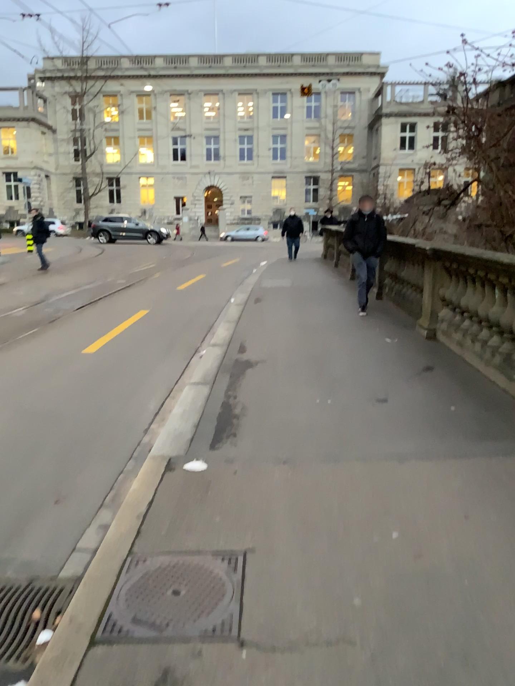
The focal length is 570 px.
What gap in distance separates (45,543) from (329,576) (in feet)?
4.69

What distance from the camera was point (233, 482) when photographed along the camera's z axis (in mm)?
3223

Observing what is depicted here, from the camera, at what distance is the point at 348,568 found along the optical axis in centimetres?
240

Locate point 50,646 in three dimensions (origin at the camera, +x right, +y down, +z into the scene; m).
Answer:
(-0.75, 1.14, 2.08)

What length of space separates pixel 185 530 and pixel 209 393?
2099 millimetres

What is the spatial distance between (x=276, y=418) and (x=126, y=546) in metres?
1.82

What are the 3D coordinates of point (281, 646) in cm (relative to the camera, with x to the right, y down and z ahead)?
(9, 108, 198)

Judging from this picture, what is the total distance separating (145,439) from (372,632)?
7.94 ft

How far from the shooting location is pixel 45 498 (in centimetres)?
327

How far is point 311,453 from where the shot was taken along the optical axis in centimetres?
361

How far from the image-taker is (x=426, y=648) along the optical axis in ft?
6.40

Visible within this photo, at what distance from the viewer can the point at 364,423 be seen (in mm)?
4047

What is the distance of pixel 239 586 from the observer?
2.29 metres

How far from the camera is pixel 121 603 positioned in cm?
222

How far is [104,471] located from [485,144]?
143 inches

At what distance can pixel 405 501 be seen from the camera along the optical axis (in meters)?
2.96

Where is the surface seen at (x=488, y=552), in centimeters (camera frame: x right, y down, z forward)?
(102, 95, 250)
